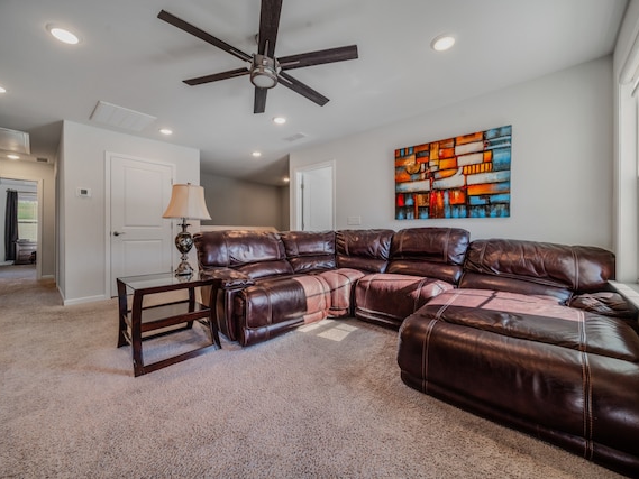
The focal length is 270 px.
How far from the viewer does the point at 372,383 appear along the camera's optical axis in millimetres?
1650

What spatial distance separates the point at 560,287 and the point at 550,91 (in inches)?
73.3

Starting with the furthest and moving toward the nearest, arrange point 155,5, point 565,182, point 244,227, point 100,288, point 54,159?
point 244,227 → point 54,159 → point 100,288 → point 565,182 → point 155,5

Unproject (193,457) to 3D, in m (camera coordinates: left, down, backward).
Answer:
(0.52, 0.90, -1.09)

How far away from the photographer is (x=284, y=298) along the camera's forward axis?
2323 millimetres

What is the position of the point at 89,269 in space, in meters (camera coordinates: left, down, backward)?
(3.17, 0.42, -3.55)

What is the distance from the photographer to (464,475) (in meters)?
1.04

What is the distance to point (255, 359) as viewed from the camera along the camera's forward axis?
1944 mm

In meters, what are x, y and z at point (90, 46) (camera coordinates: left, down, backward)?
(1.80, -1.52, -2.03)

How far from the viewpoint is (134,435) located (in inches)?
47.0

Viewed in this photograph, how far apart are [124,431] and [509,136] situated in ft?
12.5

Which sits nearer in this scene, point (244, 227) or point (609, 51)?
point (609, 51)

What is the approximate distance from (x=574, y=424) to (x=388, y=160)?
3.26 metres

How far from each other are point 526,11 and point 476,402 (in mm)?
2483

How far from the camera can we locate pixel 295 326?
2.46 m

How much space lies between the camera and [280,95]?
2939 millimetres

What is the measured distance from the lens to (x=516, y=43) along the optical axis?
2160mm

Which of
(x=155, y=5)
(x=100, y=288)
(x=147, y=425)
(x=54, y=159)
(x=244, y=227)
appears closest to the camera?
(x=147, y=425)

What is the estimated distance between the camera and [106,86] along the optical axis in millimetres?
2623

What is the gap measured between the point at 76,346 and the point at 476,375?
2.88m

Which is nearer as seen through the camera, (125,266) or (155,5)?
(155,5)

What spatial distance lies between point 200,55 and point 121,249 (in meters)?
3.06

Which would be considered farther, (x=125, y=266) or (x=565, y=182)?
(x=125, y=266)
